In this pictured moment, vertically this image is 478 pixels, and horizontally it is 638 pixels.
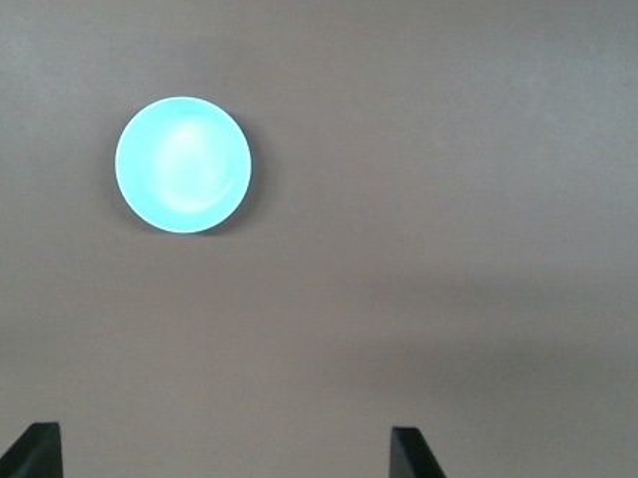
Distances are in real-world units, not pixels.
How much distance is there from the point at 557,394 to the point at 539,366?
3.6 centimetres

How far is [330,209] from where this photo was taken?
1.805 feet

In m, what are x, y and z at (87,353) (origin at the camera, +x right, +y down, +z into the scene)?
(-0.233, 0.116, 0.549)

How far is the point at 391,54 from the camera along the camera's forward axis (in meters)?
0.535

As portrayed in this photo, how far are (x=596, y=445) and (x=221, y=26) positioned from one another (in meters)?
0.567

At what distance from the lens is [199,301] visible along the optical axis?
55.1 centimetres

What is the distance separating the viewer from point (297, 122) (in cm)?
53.5

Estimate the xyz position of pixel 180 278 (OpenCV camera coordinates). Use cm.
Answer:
(-13.7, 3.9, 54.6)

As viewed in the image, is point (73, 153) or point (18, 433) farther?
point (18, 433)

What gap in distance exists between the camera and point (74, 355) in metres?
0.548

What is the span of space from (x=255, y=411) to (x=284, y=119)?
0.967 ft

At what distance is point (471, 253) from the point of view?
569 mm

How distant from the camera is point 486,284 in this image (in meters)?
0.574

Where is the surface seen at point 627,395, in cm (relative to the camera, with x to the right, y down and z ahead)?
(31.4, 16.1, 60.4)

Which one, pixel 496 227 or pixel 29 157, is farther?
pixel 496 227

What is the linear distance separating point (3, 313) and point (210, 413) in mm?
231

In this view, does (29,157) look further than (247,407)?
No

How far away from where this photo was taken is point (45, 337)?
1.780 feet

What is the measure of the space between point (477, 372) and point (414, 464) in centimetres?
48.6

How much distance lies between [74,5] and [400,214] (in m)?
0.366

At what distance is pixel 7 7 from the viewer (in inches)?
19.50
